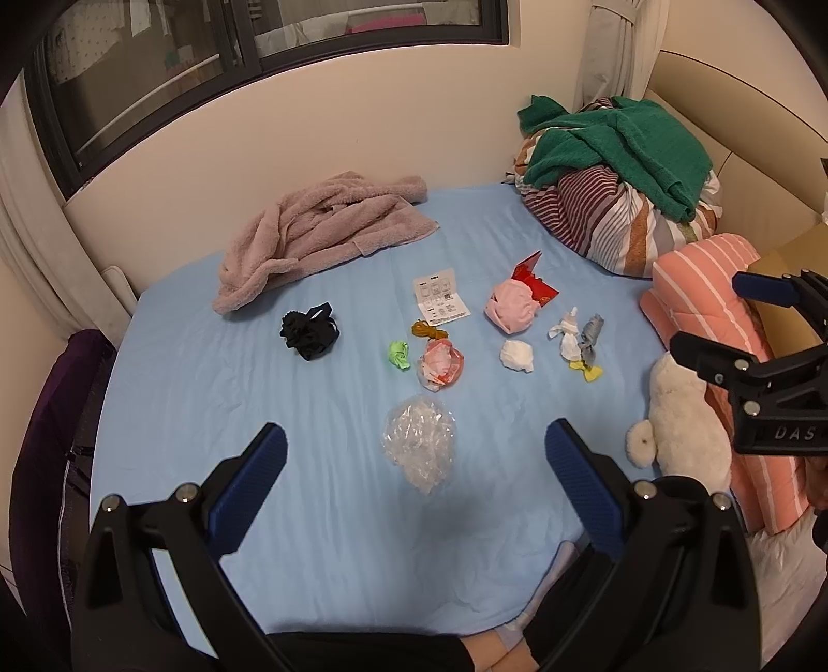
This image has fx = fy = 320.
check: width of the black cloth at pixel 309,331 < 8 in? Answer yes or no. yes
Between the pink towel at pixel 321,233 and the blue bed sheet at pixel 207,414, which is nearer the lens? the blue bed sheet
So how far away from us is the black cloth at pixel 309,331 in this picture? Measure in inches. 21.8 in
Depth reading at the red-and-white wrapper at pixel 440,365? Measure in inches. 19.7 in
